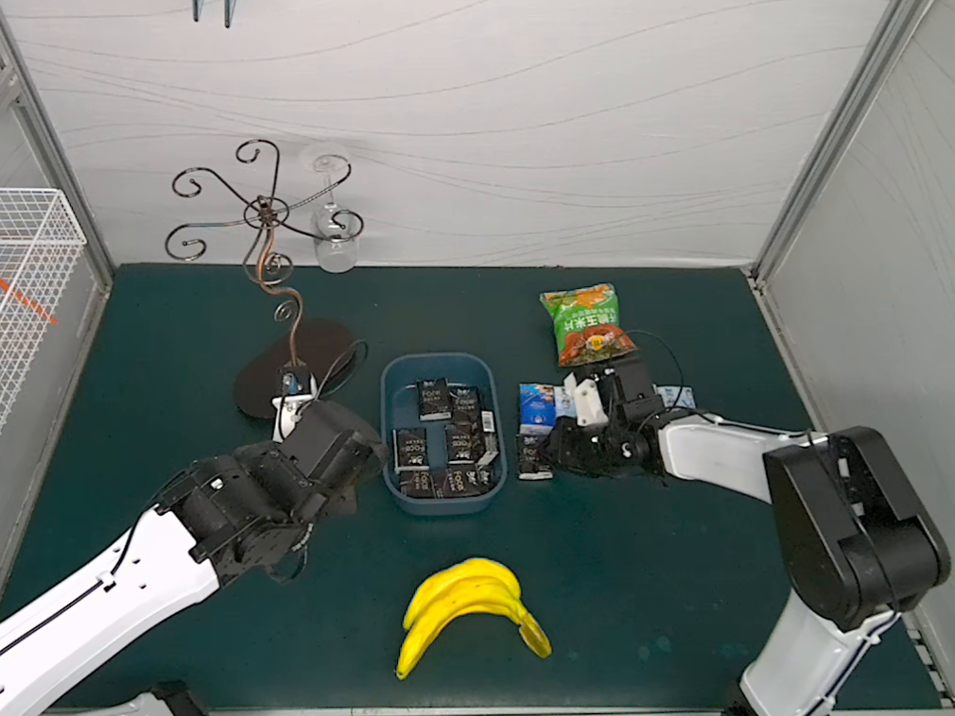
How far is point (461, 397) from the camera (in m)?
1.042
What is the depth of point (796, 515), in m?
0.515
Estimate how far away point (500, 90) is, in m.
1.002
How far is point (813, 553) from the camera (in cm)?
50.6
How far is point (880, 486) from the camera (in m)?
0.519
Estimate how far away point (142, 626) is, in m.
0.465
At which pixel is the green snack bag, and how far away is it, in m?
(586, 322), 1.100 m
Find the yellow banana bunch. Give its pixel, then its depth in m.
(477, 584), 0.821 m
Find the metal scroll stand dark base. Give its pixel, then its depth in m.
(312, 359), 1.089 m
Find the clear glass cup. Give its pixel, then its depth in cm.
(336, 251), 101.4 cm
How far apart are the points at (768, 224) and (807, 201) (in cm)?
10.0
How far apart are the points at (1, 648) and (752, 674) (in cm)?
63.5
